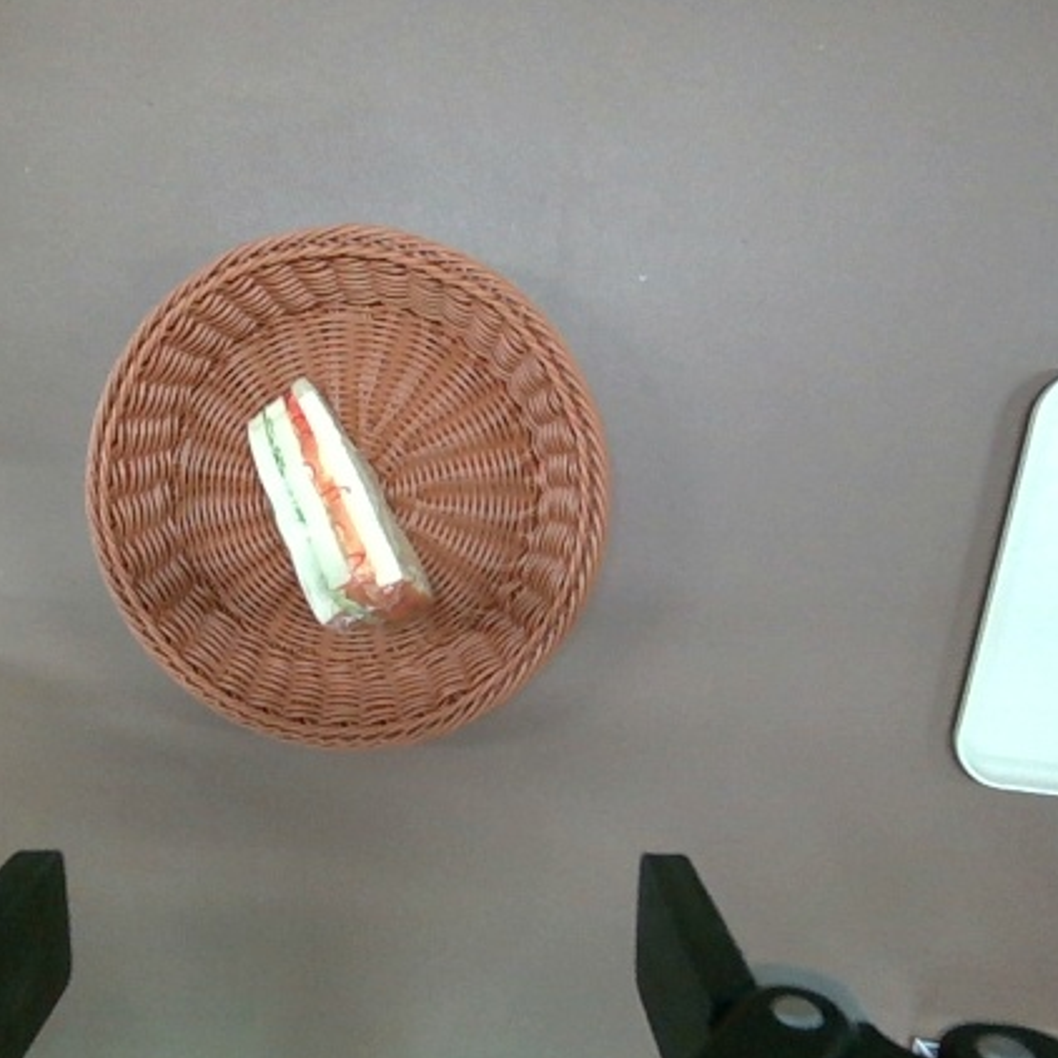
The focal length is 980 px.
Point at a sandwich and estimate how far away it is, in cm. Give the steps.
Pixel: (357, 567)
Opposite edges: (282, 534), (379, 486)
Size in the image = sqrt((379 - 282)^2 + (534 - 486)^2) = 108 px
Physical size: about 5.7 cm
Distance = focal length * physical size / size in the image = 980 * 5.7 / 108 = 51.7 cm
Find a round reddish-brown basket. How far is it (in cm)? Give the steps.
Pixel: (452, 382)
Opposite edges: (348, 226), (348, 745)
Size in the image = 745 - 226 = 519 px
Physical size: about 29.2 cm
Distance = focal length * physical size / size in the image = 980 * 29.2 / 519 = 55.1 cm
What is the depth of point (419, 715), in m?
0.570
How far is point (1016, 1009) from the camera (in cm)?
64.8
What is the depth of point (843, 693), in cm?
61.2
